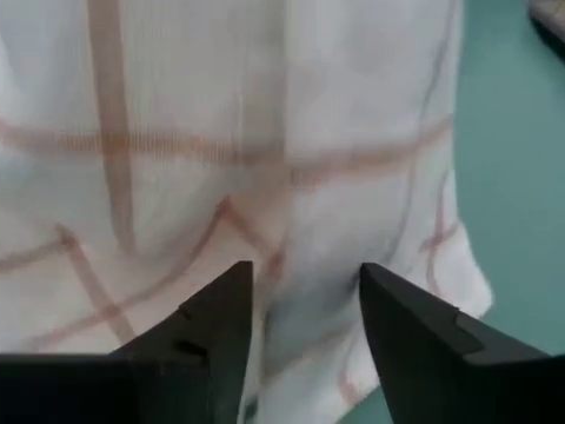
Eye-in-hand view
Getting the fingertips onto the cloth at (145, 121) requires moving 56 mm to the left, 38 mm up and 49 mm forward.
